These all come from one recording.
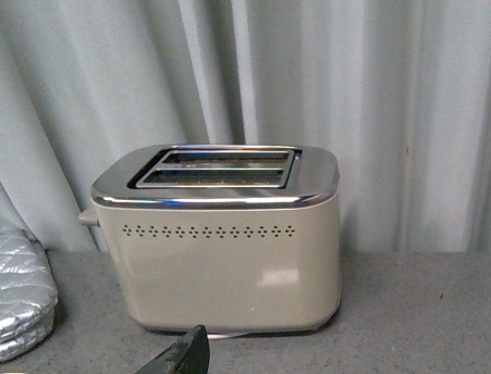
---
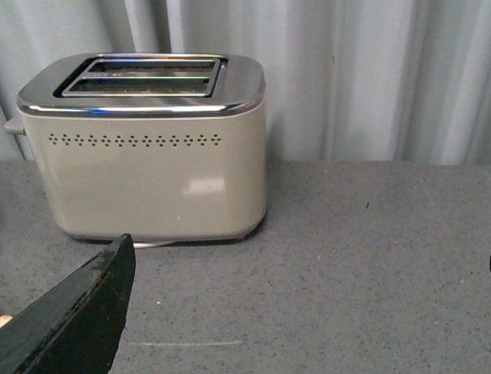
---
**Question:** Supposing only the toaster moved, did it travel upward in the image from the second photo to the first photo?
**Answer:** No.

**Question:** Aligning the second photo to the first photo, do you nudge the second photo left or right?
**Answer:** Right.

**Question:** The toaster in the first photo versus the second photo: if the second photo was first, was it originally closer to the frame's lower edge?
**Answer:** No.

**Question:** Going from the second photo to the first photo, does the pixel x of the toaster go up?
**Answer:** Yes.

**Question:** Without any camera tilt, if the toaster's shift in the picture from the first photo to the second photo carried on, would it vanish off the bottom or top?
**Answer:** Top.

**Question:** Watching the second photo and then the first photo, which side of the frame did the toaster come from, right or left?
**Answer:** Left.

